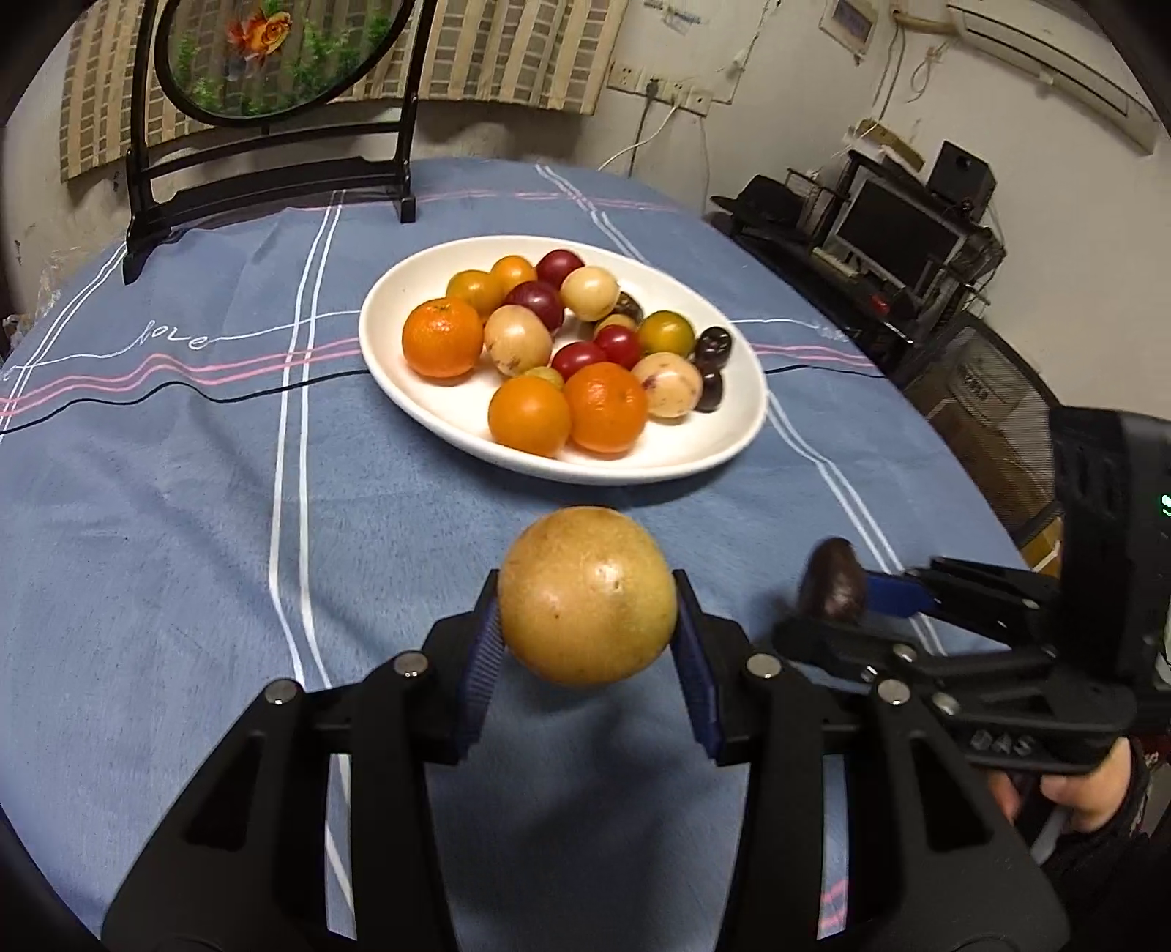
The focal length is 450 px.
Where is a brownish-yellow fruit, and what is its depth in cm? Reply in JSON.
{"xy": [587, 586], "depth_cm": 9.6}
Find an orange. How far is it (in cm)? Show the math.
Pixel: (607, 401)
Opposite edges: (599, 362), (615, 453)
Apparent size = √((615 − 599)² + (453 − 362)²) = 92 px
Real size ≈ 4.5 cm
Distance from the camera = focal length × real size ÷ apparent size = 450 × 4.5 ÷ 92 = 22.0 cm
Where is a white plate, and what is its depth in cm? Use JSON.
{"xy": [668, 451], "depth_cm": 24.4}
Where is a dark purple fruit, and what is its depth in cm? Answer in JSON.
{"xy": [713, 348], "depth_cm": 28.8}
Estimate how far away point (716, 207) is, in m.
1.283
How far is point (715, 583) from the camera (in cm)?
19.9
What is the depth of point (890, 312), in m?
0.858
